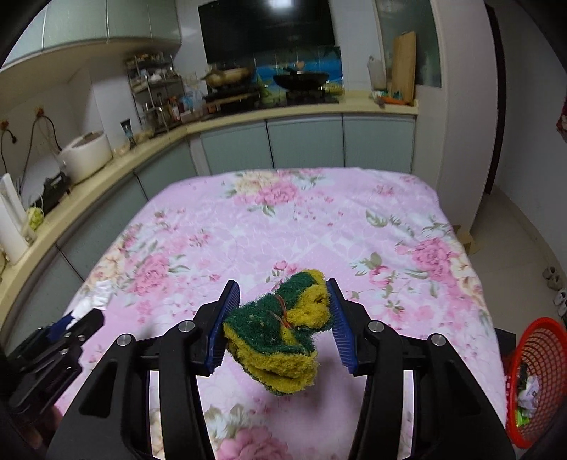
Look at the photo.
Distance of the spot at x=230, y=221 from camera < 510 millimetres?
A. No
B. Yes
B
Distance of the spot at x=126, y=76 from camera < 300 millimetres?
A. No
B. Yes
A
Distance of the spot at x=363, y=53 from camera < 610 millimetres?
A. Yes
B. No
B
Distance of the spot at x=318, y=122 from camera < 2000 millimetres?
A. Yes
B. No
A
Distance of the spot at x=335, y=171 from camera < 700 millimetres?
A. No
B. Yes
B
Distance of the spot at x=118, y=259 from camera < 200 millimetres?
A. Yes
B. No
B
